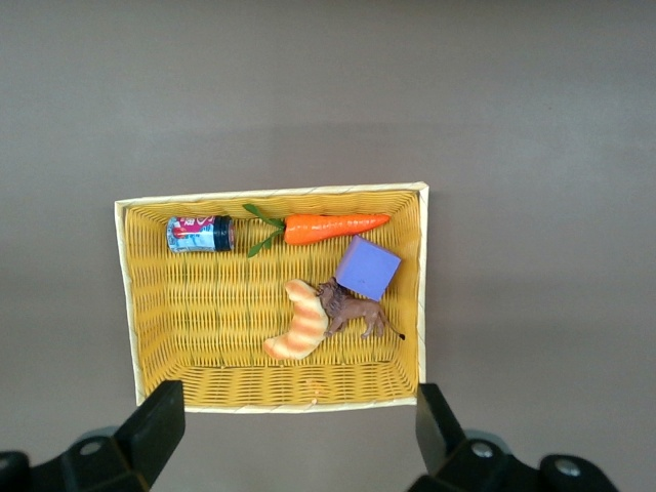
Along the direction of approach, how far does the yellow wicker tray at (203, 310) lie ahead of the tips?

40.1 centimeters

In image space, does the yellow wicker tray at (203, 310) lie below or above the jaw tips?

Above

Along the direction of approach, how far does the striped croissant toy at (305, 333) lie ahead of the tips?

36.8 centimeters

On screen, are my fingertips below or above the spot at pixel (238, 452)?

Above

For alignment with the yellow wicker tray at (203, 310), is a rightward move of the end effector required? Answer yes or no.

No

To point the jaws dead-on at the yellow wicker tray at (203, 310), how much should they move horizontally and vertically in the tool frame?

16.8 centimeters left, 7.7 centimeters down

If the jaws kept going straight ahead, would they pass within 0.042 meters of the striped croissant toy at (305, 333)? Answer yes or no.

No

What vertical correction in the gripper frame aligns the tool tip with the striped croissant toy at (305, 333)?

10.1 centimeters down

